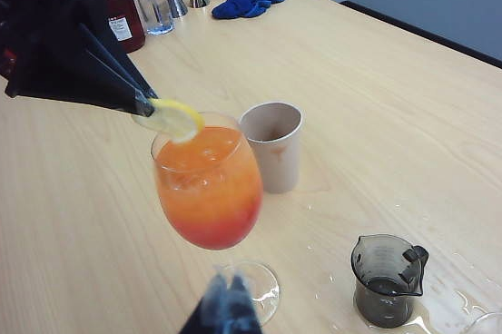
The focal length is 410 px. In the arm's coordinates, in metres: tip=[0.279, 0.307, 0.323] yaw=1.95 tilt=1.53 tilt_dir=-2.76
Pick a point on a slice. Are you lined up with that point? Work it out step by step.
Slice: pixel (177, 120)
Spot straight below the gripper: below the picture
Error right in the picture ≈ -0.065 m
Error up in the picture ≈ 0.184 m
Picture right, in the arm's axes = (cos(yaw), sin(yaw)) = (cos(1.95), sin(1.95)) = (-0.370, 0.929)
Picture up, in the arm's axes = (-sin(yaw), cos(yaw)) = (-0.929, -0.370)
Move = error right * picture right + error up * picture up = -0.065 * (-0.370, 0.929) + 0.184 * (-0.929, -0.370) = (-0.147, -0.128) m
Goal = tip + move = (0.279, 0.307) + (-0.147, -0.128) = (0.132, 0.179) m
Length of the move = sqrt((-0.147)^2 + (-0.128)^2) = 0.195 m
Lined up (within 0.02 m)? 0.195 >= 0.02, so no
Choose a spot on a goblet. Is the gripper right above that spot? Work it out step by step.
Goblet: pixel (211, 189)
Spot straight below the gripper: below the picture
Error right in the picture ≈ -0.041 m
Error up in the picture ≈ 0.143 m
Picture right, in the arm's axes = (cos(yaw), sin(yaw)) = (cos(1.95), sin(1.95)) = (-0.370, 0.929)
Picture up, in the arm's axes = (-sin(yaw), cos(yaw)) = (-0.929, -0.370)
Move = error right * picture right + error up * picture up = -0.041 * (-0.370, 0.929) + 0.143 * (-0.929, -0.370) = (-0.118, -0.091) m
Goal = tip + move = (0.279, 0.307) + (-0.118, -0.091) = (0.161, 0.216) m
Length of the move = sqrt((-0.118)^2 + (-0.091)^2) = 0.149 m
Lined up (within 0.02 m)? 0.149 >= 0.02, so no
